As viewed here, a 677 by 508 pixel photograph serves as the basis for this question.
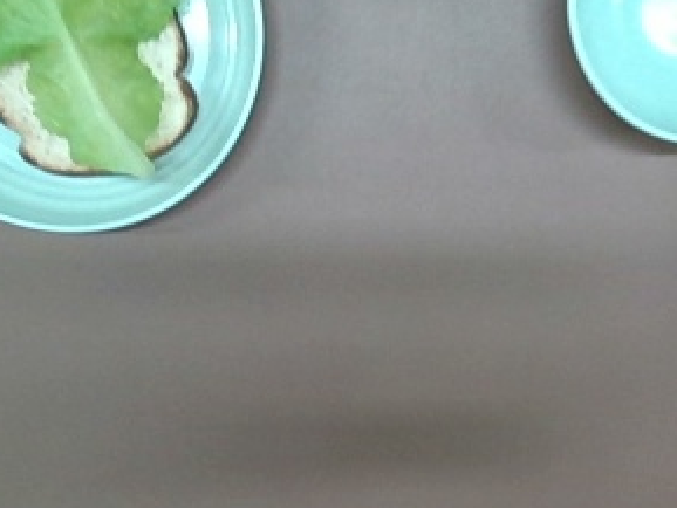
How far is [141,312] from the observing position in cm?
51.3

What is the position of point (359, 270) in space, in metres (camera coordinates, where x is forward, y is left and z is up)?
(0.502, -0.012, -0.010)

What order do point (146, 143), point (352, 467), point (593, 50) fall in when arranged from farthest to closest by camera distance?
1. point (352, 467)
2. point (146, 143)
3. point (593, 50)

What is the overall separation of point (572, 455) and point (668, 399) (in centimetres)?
6.5

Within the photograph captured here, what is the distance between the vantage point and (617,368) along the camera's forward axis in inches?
19.68

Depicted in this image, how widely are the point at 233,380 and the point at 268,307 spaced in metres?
0.046

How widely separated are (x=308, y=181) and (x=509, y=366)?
0.151 meters

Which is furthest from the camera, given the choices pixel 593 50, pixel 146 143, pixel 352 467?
pixel 352 467

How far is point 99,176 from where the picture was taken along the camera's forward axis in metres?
0.499

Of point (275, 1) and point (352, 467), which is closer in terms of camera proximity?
point (275, 1)

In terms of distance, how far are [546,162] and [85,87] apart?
234 mm

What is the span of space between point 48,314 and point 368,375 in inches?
6.98

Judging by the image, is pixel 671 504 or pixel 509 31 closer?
pixel 509 31

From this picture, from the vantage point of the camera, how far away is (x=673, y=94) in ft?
1.520

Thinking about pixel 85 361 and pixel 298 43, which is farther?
pixel 85 361

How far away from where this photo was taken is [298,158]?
0.495 meters

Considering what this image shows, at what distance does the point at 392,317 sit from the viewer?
504 mm

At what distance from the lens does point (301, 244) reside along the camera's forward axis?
1.647 ft

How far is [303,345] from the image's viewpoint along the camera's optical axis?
510mm

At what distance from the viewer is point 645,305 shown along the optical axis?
19.44 inches

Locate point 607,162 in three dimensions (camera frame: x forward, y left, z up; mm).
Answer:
(484, -146, 50)

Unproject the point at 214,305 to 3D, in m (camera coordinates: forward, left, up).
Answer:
(0.510, 0.067, -0.029)

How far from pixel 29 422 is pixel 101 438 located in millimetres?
41
